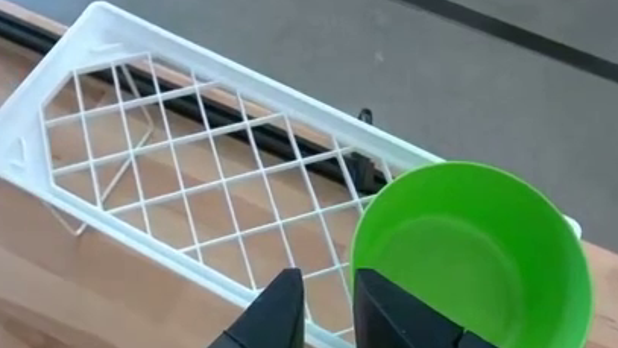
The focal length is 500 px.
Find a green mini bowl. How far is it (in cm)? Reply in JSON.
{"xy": [465, 236], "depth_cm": 28.0}
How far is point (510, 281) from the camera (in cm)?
27.5
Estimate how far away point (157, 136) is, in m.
0.47
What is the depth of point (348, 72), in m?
1.50
